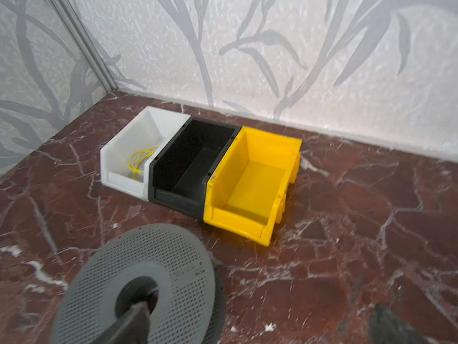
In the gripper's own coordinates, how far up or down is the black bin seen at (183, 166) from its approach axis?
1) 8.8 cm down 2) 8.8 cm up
1
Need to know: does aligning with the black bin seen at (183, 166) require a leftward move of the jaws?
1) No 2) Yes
2
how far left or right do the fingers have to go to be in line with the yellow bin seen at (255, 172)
0.1 cm right
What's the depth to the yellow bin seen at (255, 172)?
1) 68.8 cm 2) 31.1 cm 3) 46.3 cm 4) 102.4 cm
3
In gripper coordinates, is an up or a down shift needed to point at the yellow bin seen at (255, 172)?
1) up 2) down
2
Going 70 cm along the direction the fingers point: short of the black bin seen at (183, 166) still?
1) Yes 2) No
2
